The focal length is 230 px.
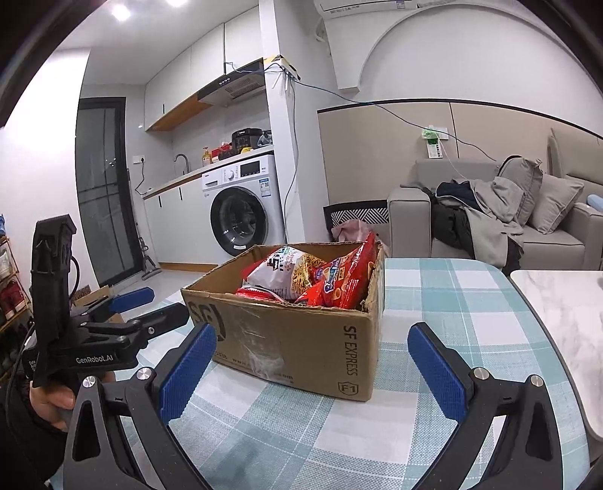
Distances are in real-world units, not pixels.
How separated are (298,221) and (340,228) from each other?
62.6 centimetres

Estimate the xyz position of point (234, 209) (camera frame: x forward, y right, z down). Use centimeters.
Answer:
(192.8, -67.8, -45.3)

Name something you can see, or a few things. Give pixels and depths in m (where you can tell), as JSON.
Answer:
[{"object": "white marble side table", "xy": [565, 320]}, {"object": "white noodle bag", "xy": [282, 268], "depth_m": 0.283}, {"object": "red bag", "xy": [346, 278], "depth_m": 0.233}]

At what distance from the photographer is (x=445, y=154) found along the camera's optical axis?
1.778 meters

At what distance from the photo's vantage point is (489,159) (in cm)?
159.5

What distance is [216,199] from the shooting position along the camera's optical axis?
6.082ft

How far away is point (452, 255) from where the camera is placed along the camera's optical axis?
102.4 cm

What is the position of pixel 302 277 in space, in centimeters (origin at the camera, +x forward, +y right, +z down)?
(27.8, -1.1, 2.0)

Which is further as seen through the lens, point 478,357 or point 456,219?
point 456,219

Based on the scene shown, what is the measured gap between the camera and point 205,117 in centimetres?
257.7

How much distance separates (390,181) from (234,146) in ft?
5.202

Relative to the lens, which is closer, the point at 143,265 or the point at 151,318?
the point at 151,318

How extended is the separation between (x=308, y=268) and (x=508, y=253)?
109.4cm

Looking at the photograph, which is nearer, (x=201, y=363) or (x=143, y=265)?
(x=201, y=363)

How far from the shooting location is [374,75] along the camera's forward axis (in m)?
1.763

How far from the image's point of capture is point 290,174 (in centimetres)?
165.0

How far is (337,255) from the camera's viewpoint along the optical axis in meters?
0.331

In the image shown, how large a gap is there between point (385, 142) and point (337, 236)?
1091 mm
